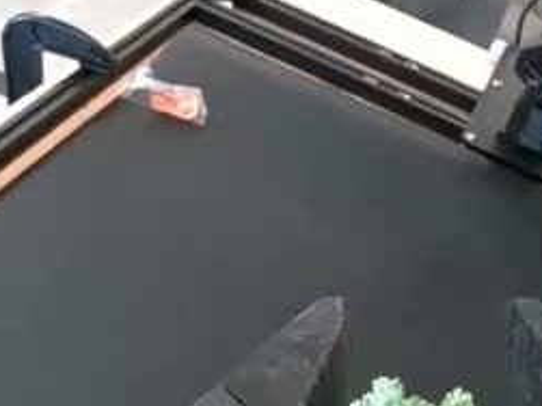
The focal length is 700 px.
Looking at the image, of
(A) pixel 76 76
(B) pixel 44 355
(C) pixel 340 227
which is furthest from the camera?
(A) pixel 76 76

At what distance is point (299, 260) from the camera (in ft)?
1.786

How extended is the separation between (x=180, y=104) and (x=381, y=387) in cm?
36.5

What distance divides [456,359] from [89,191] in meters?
0.307

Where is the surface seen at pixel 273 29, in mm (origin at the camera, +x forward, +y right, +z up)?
(730, 5, 179)

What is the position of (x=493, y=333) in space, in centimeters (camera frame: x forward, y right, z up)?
(51.8, 17.1, -10.1)

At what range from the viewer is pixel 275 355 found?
0.271 feet

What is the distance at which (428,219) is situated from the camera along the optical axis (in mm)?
592

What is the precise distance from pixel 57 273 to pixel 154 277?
65 millimetres

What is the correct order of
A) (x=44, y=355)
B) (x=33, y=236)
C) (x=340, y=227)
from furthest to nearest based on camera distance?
(x=340, y=227) > (x=33, y=236) > (x=44, y=355)

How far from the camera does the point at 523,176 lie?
2.123ft

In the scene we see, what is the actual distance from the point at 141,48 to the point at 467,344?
0.403m

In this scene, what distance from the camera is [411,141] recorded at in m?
0.658

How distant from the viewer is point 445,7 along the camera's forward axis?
2.075m

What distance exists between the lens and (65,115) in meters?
0.612

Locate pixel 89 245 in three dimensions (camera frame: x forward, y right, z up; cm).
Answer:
(52.9, -12.8, -3.1)

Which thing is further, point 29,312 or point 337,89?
point 337,89

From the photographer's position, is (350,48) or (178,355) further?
(350,48)

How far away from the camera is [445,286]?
54.4 cm

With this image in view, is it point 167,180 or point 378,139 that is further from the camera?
point 378,139

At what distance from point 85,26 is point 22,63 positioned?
157.0cm

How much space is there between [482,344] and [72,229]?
1.037 ft

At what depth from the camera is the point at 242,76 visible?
27.02 inches
